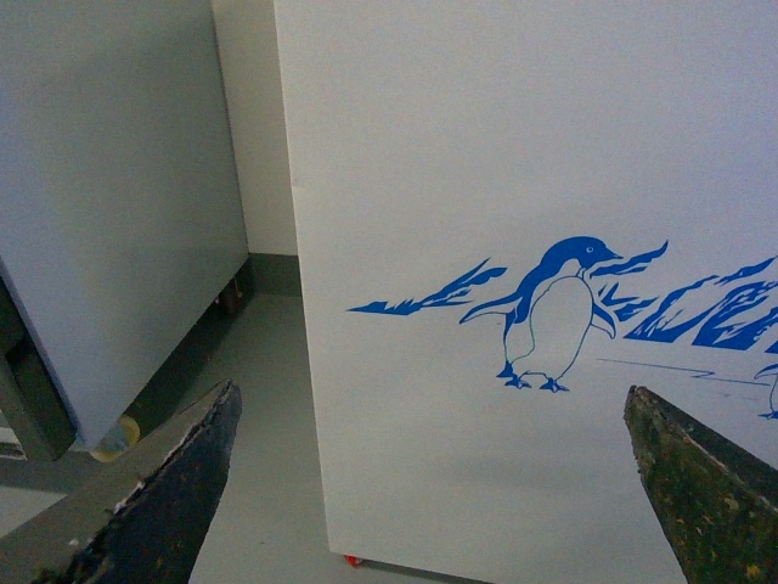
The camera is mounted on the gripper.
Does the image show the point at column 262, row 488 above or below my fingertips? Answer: Below
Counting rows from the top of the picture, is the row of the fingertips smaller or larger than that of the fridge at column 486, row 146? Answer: Larger
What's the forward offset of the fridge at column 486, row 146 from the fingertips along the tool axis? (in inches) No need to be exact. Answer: Approximately 9 inches
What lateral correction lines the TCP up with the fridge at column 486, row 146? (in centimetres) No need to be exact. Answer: 5 centimetres to the right
